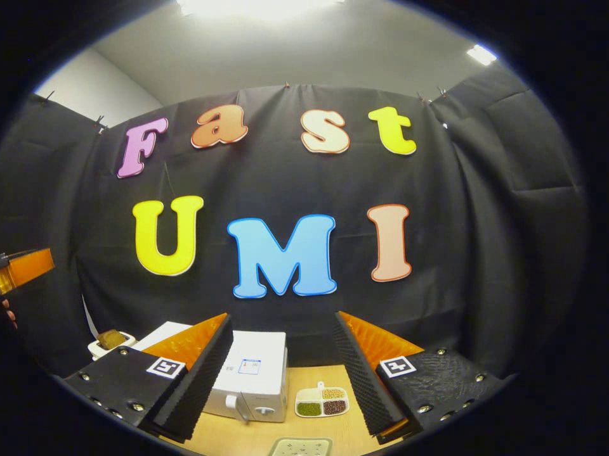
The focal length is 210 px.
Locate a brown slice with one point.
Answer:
[109, 342]

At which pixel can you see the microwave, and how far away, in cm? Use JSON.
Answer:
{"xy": [251, 378], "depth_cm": 30.1}

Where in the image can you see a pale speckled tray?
(301, 448)

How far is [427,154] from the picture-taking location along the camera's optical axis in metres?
0.674

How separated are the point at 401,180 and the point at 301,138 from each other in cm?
39.8

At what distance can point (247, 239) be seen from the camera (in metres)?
0.615

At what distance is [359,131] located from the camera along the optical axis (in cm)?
68.2

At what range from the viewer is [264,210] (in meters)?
0.626

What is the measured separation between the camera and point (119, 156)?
0.584m

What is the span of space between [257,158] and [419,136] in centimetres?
68.5

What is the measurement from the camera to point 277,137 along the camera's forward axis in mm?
654

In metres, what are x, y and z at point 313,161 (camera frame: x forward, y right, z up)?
(0.653, 0.035, 0.254)

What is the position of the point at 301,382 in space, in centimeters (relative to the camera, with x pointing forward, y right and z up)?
(50.1, 0.9, -59.8)

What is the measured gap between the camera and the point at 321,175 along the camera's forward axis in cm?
65.0

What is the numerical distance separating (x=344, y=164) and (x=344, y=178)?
6.0 cm

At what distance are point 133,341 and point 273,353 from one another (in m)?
0.502

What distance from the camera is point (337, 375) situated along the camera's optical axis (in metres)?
0.533
